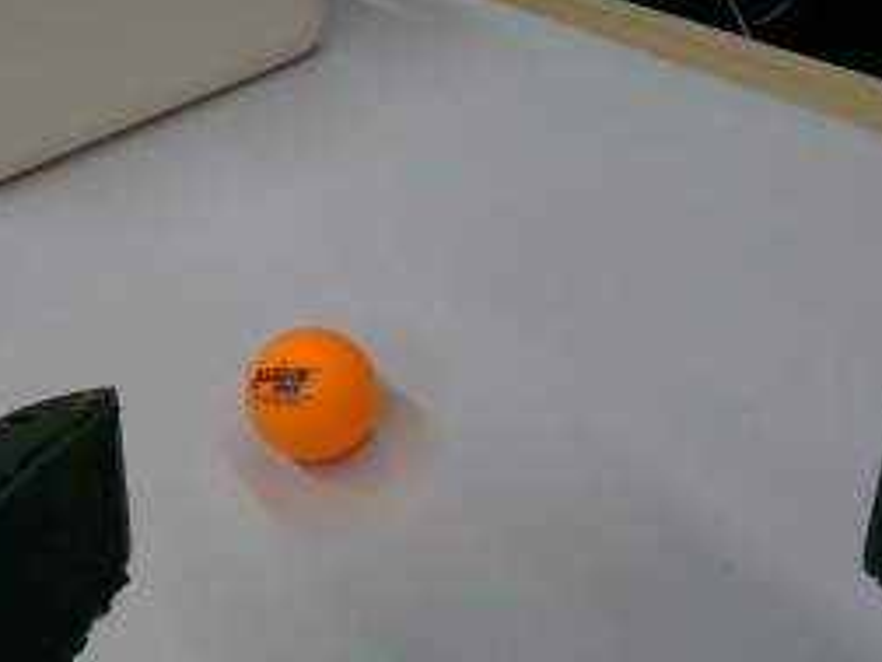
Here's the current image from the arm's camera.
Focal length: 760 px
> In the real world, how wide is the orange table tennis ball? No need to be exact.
4 centimetres
